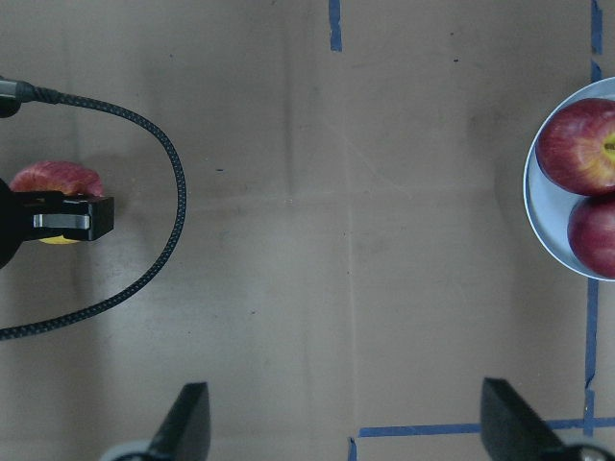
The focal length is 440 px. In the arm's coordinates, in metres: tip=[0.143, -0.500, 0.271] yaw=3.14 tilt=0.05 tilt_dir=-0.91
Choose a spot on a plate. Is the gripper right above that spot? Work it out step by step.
Plate: pixel (550, 206)
Going straight down, the gripper lands at: (332, 276)
Error right in the image ~ 0.199 m
Error up in the image ~ 0.064 m
Image right, in the arm's axes = (cos(yaw), sin(yaw)) = (cos(3.14), sin(3.14)) = (-1.000, 0.002)
Image up, in the arm's axes = (-sin(yaw), cos(yaw)) = (-0.002, -1.000)
Move = error right * image right + error up * image up = 0.199 * (-1.000, 0.002) + 0.064 * (-0.002, -1.000) = (-0.199, -0.064) m
Target = tip + move = (0.143, -0.500) + (-0.199, -0.064) = (-0.056, -0.564) m
Distance to move = sqrt((-0.199)**2 + (-0.064)**2) = 0.209 m
Lined up (within 0.02 m)? 0.209 >= 0.02, so no
